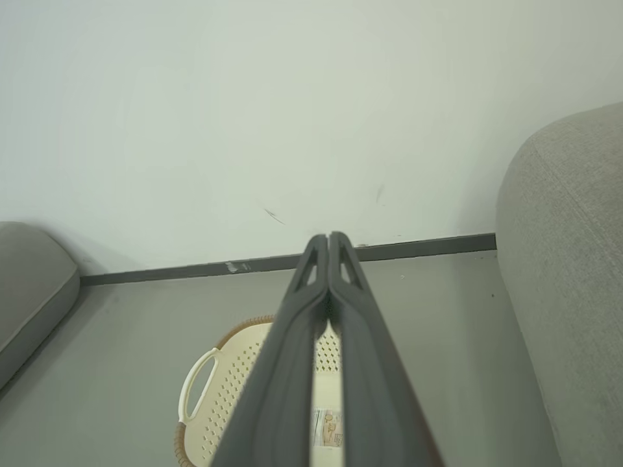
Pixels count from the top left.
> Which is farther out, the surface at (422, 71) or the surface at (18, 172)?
The surface at (18, 172) is the more distant one.
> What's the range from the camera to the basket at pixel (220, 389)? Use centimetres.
I'd say 50.9 centimeters.
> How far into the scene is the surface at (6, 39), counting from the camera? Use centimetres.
About 60.8 centimeters from the camera.
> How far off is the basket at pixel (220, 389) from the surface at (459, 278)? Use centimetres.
Estimated: 48.7 centimeters.
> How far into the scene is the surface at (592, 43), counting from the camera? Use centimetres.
Approximately 41.4 centimeters.
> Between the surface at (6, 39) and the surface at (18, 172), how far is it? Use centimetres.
About 38.3 centimeters apart.
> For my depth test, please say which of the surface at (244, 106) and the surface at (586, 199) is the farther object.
Probably the surface at (244, 106).
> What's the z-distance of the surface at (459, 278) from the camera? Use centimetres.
Estimated at 64.9 centimeters.
